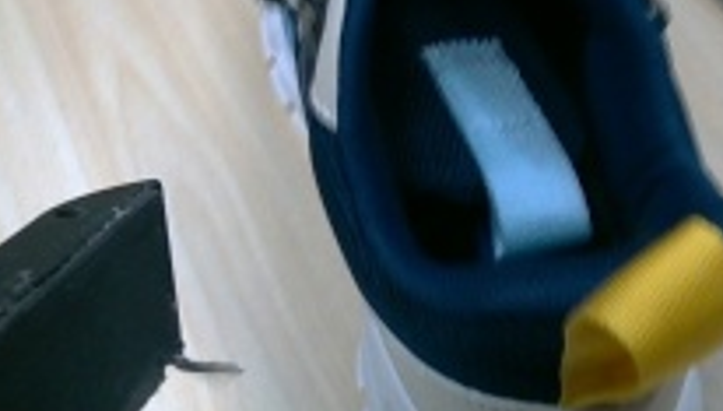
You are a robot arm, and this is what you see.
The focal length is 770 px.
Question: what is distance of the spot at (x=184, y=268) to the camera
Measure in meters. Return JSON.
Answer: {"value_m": 0.22}

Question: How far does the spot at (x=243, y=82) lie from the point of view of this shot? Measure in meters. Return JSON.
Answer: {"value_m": 0.24}

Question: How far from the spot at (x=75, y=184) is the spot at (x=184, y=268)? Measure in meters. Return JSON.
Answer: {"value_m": 0.04}

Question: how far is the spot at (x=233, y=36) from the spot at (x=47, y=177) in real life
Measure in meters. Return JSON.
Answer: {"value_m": 0.07}

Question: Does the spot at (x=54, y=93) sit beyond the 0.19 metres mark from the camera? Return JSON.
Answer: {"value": true}

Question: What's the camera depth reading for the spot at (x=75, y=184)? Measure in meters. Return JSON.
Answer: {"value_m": 0.23}

